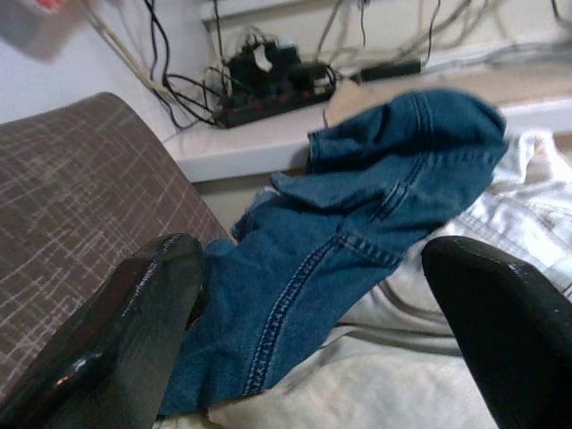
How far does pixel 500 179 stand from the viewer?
0.270 meters

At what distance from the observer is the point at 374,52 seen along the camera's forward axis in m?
0.761

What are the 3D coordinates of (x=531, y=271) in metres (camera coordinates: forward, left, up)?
(0.070, -0.048, -0.011)

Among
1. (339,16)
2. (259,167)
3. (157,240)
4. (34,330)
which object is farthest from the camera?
(339,16)

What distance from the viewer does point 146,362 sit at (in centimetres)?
6.7

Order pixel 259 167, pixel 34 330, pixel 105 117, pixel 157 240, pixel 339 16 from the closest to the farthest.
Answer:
pixel 157 240, pixel 34 330, pixel 105 117, pixel 259 167, pixel 339 16

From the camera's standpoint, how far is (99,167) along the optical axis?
0.313 metres

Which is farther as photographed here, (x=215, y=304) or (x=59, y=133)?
(x=59, y=133)

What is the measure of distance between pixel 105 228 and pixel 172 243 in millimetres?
237

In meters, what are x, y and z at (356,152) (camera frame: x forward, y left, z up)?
(0.301, -0.057, 0.052)

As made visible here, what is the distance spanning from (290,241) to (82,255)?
15.0 centimetres

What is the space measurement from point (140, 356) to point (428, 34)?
0.841 meters

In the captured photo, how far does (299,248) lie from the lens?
0.244 meters

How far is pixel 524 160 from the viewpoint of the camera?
286 mm

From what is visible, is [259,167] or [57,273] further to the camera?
[259,167]

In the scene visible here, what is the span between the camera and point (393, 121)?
0.950ft

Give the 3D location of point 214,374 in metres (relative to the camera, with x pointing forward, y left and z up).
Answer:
(0.212, 0.043, -0.094)

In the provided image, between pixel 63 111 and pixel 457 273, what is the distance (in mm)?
353

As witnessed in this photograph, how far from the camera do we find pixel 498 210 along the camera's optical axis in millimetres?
231

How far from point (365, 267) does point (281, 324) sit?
6.3cm

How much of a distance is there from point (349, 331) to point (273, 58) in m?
0.603

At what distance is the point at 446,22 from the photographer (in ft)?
2.374
